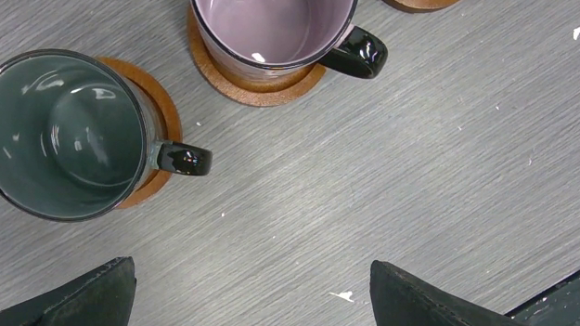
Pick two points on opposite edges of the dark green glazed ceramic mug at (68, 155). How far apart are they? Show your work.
Real size ≈ 9.0 cm
Edge pixels: (21, 208), (134, 84)
Apparent size = √((134 - 21)² + (208 - 84)²) = 168 px
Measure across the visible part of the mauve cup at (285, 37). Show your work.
Real size ≈ 9.6 cm
Edge pixels: (203, 37), (376, 37)
Apparent size = 376 - 203 = 173 px
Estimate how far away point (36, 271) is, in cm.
32.0
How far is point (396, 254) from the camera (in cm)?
34.3
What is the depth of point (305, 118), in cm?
31.2
